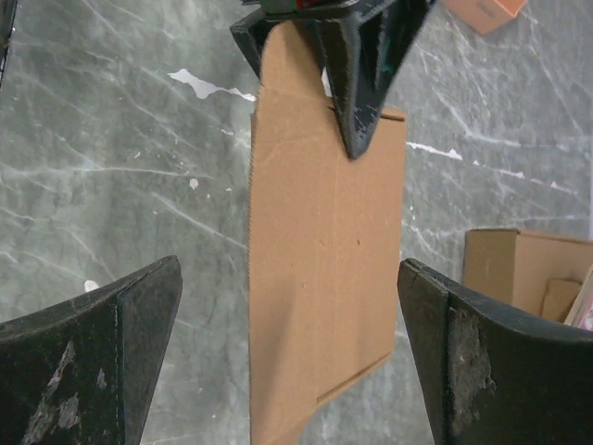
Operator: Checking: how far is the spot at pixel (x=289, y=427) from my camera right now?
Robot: 7.9 inches.
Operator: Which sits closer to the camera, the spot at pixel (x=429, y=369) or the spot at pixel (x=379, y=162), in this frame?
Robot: The spot at pixel (x=429, y=369).
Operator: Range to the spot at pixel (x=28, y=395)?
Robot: 2.6 inches.
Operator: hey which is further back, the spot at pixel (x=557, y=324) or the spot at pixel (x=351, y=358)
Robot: The spot at pixel (x=351, y=358).
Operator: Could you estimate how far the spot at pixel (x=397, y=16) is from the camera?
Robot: 7.1 inches.
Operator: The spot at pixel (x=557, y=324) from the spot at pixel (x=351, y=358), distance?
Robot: 6.9 inches.
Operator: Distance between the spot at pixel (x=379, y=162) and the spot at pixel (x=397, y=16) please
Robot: 3.3 inches.
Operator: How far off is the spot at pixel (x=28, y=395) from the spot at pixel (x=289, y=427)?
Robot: 6.4 inches.
